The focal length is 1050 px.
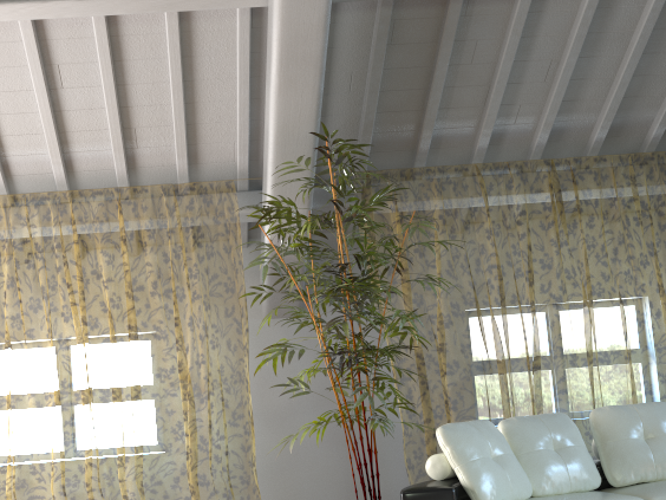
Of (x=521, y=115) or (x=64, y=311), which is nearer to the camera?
(x=521, y=115)

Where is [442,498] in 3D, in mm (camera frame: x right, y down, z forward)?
(485, 1103, 4643)

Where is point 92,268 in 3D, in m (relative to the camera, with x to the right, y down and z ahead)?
(-3.42, 0.27, 14.73)

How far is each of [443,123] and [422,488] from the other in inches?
135

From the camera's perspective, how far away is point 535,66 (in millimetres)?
7134

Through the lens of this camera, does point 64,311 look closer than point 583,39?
No

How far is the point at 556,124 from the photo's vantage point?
25.1 ft

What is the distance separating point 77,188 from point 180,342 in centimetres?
1291

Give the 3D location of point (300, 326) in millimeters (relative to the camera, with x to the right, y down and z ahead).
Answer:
(-211, 497, 6751)

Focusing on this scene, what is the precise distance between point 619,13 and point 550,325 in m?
6.48

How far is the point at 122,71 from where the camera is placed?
6615 millimetres

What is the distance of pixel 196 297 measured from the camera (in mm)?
13859

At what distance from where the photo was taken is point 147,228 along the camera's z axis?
46.7 ft

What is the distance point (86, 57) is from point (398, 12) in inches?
76.2

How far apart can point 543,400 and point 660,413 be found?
7.21m

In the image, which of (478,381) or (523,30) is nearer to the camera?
(523,30)

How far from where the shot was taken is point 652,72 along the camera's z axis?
24.1ft

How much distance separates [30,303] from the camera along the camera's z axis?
48.7ft

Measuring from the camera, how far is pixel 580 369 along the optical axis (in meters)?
12.0

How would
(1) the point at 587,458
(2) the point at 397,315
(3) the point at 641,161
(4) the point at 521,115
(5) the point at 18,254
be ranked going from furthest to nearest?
(5) the point at 18,254
(3) the point at 641,161
(4) the point at 521,115
(2) the point at 397,315
(1) the point at 587,458

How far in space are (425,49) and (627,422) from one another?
2.72m

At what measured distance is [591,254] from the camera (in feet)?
42.4

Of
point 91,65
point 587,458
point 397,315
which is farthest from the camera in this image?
point 91,65
